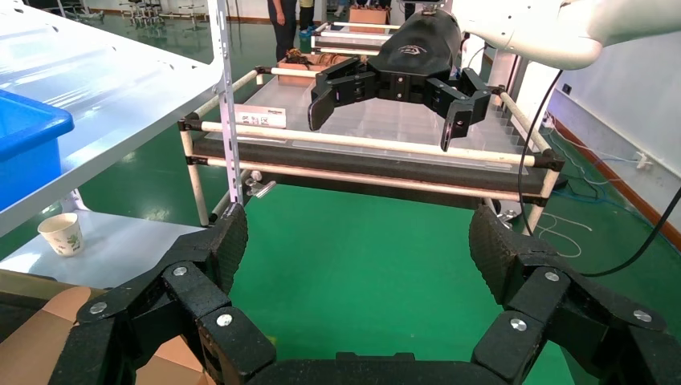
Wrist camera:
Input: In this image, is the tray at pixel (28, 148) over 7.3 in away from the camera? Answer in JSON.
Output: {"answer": true}
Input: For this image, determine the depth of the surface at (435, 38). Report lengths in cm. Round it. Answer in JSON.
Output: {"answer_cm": 39}
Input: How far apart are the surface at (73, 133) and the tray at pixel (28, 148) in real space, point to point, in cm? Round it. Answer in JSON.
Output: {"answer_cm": 19}
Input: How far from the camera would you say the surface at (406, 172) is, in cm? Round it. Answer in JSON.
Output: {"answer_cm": 112}
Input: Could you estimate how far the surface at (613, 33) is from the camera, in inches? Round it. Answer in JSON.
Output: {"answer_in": 22}
